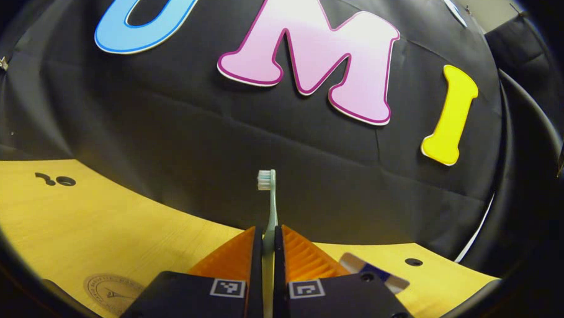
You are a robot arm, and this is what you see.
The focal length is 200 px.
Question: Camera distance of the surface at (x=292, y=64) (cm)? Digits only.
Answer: 31.6

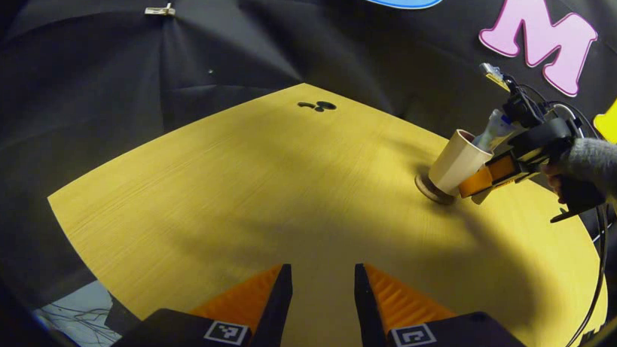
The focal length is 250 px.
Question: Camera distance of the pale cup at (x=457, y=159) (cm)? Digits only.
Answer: 33.2

